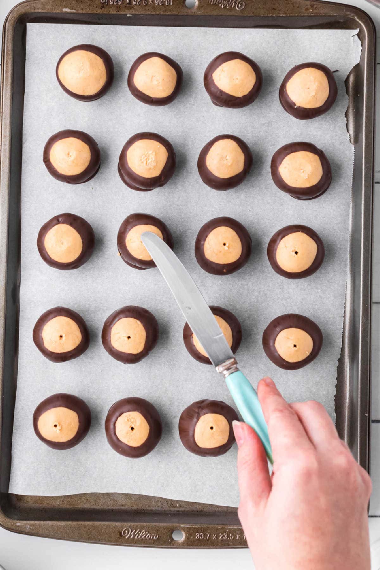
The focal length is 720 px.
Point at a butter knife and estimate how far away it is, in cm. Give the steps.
Location: (208, 334)
Edge pixels: (148, 231), (271, 462)
Span in the image = √((271 - 148)² + (462 - 231)²) = 262 px
Real span ≈ 15.6 cm
Distance = focal length × real span / span in the image = 720 × 15.6 / 262 = 42.9 cm
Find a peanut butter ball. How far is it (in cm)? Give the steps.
Location: (300, 170)
Edge pixels: (273, 154), (328, 187)
Span in the image = √((328 - 273)² + (187 - 154)²) = 64 px
Real span ≈ 4.3 cm
Distance = focal length × real span / span in the image = 720 × 4.3 / 64 = 48.4 cm
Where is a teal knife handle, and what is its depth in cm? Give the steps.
Location: (249, 407)
Edge pixels: (232, 372), (272, 463)
Span in the image = √((272 - 232)² + (463 - 372)²) = 99 px
Real span ≈ 5.3 cm
Distance = focal length × real span / span in the image = 720 × 5.3 / 99 = 38.5 cm
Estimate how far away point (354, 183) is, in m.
0.500
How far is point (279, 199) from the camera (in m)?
0.502
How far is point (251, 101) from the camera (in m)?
0.495
